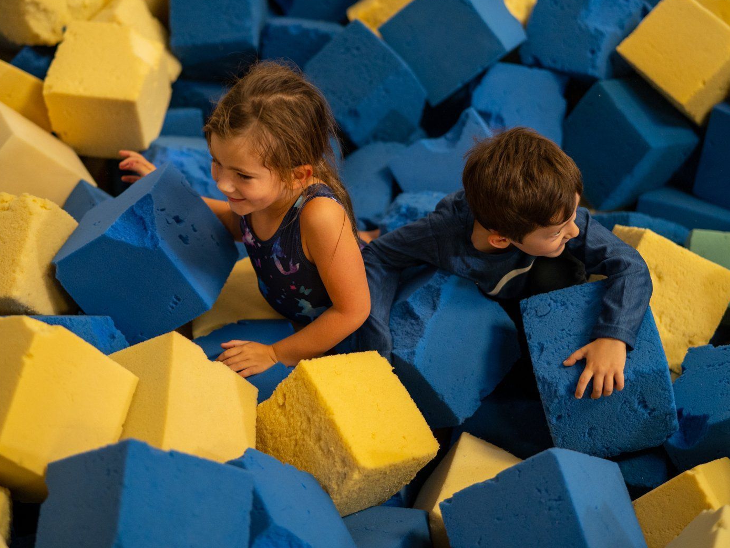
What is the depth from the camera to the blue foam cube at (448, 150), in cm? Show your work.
Opposite edges: (401, 188), (490, 130)
Real span across the line of sight ≈ 37.0 cm
Apparent span = √((490 − 401)² + (188 − 130)²) = 106 px
Focal length ≈ 770 px
Distance from the camera = focal length × real span / apparent span = 770 × 37.0 / 106 = 268.8 cm
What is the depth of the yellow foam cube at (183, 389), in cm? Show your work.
Opposite edges: (131, 402), (257, 402)
Real span across the line of sight ≈ 27.4 cm
Apparent span = 257 − 131 = 126 px
Distance from the camera = focal length × real span / apparent span = 770 × 27.4 / 126 = 167.4 cm
